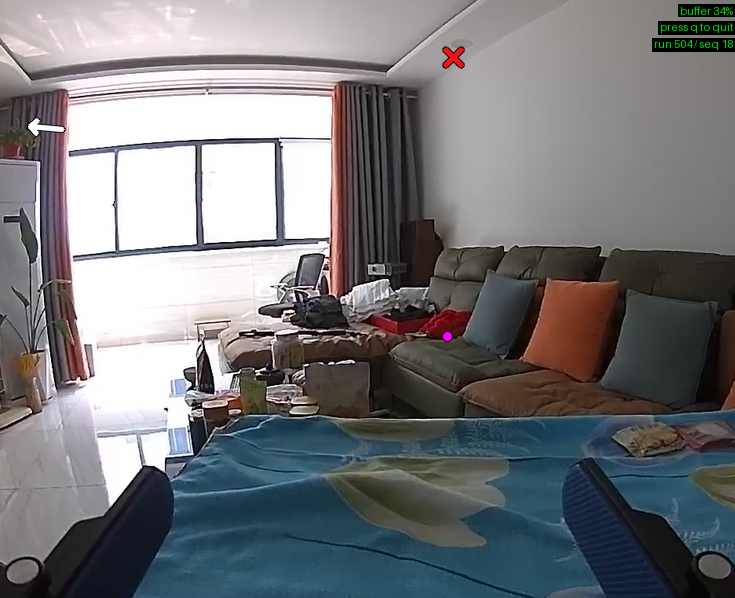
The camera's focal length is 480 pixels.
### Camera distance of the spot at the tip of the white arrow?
Looking through the camera, the spot at the tip of the white arrow is about 3.08 metres away.

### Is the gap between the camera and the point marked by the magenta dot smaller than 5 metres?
Yes.

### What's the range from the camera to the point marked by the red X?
The point marked by the red X has a depth from the camera of 3.36 metres.

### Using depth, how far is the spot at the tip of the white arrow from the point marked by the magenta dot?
Straight-line distance, the spot at the tip of the white arrow to the point marked by the magenta dot: 3.65 metres.

